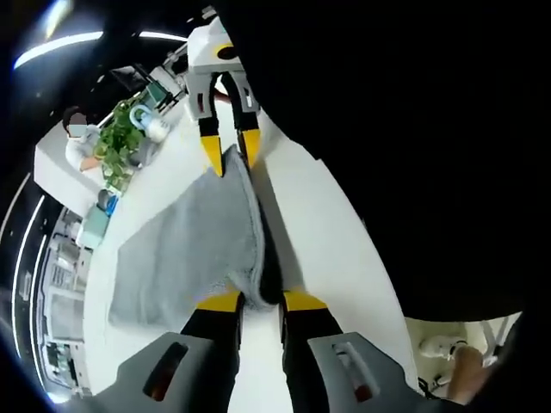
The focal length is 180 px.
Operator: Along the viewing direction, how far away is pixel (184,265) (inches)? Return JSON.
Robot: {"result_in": 7.1}
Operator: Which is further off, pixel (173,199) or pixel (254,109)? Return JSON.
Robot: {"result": "pixel (173,199)"}
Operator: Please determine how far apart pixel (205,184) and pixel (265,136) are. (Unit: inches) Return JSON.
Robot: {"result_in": 4.1}
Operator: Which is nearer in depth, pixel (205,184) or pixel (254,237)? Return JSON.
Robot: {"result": "pixel (254,237)"}
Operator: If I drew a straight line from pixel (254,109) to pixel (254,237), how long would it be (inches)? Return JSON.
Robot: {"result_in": 6.2}
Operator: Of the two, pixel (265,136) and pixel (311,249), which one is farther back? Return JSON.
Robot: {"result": "pixel (265,136)"}
